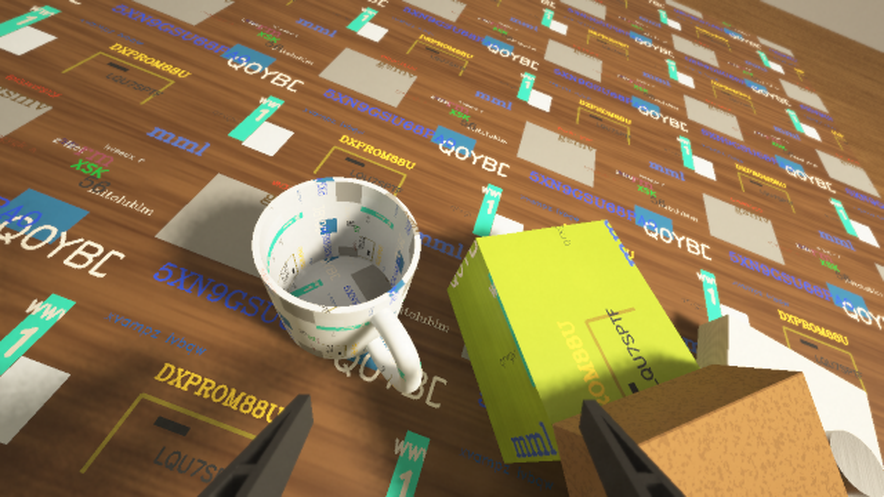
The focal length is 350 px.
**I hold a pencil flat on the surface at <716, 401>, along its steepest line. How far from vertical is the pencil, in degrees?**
20°

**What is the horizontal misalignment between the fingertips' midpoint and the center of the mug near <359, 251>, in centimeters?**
8 cm

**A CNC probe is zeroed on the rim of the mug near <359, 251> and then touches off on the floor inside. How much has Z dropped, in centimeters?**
7 cm

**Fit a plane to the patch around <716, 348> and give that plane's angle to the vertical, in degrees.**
0°

